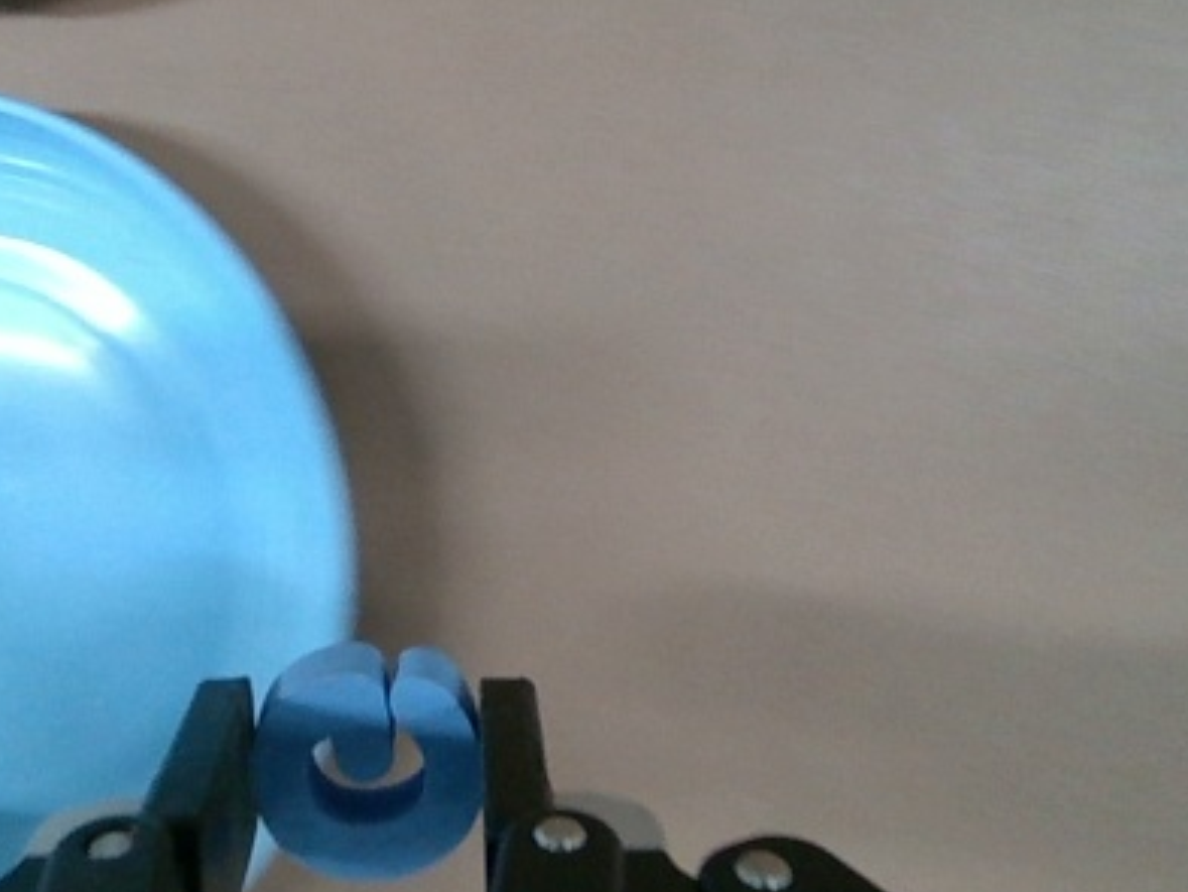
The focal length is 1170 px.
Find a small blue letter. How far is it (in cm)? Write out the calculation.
Location: (370, 760)
Edge pixels: (370, 645), (370, 878)
Apparent span = 878 − 645 = 233 px
Real span ≈ 2.8 cm
Depth = focal length × real span ÷ apparent span = 1170 × 2.8 ÷ 233 = 14.1 cm
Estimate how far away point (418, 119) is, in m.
0.255
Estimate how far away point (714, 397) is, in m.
0.244
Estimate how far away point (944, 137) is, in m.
0.235
